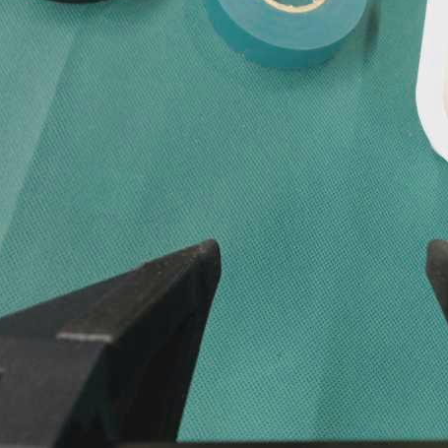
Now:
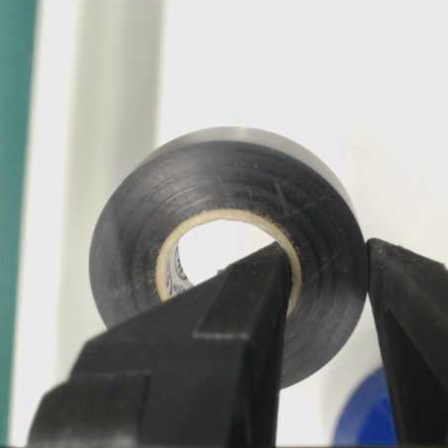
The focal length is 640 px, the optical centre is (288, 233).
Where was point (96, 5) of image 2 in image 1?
out of view
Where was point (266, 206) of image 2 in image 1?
out of view
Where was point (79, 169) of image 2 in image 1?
out of view
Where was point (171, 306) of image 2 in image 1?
on the gripper
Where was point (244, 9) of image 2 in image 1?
out of view
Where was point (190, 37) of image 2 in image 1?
out of view
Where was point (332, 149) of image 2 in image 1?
out of view
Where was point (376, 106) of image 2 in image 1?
out of view
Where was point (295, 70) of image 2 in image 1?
out of view
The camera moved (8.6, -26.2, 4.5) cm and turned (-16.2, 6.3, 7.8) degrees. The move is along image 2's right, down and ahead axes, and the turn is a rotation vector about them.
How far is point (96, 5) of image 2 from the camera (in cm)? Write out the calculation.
Match in image 1: out of view, so can't triangulate
Depth by eye ≈ 22.4 cm
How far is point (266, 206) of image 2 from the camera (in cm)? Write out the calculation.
Match in image 1: out of view, so can't triangulate
Depth by eye ≈ 15.3 cm
